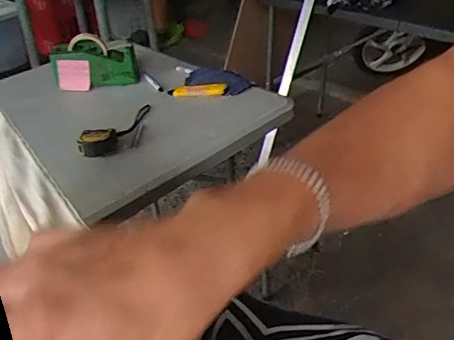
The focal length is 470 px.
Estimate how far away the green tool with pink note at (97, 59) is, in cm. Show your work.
Edges: (50, 62), (136, 57)
Physical size ≈ 21.9 cm
Size in pixels = √((136 − 50)² + (62 − 57)²) = 86 px
Depth = focal length × physical size ÷ size in pixels = 470 × 21.9 ÷ 86 = 119.7 cm
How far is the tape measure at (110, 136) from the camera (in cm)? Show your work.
Edges: (76, 141), (149, 110)
Physical size ≈ 16.5 cm
Size in pixels = √((149 − 76)² + (141 − 110)²) = 79 px
Depth = focal length × physical size ÷ size in pixels = 470 × 16.5 ÷ 79 = 98.2 cm
